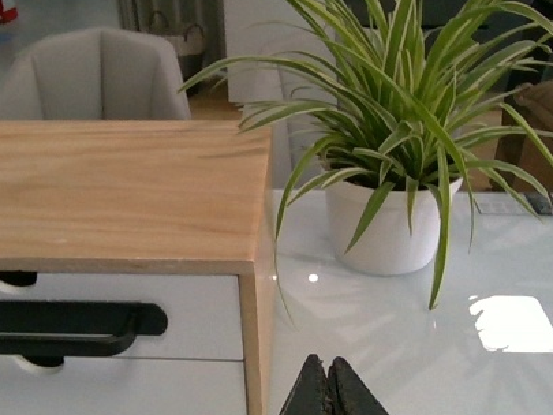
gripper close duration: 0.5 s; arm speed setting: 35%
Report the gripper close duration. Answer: The gripper close duration is 0.5 s.
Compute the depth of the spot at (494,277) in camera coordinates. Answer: 70.4 cm.
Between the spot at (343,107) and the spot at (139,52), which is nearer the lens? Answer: The spot at (343,107).
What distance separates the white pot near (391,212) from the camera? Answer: 62.9 cm.
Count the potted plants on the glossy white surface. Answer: There is one potted plant.
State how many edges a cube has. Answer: A cube has 12 edges.
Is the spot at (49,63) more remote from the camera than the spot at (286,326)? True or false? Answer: True.
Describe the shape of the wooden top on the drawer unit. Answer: The wooden top is flat and rectangular.
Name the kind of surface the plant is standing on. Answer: A glossy white tabletop
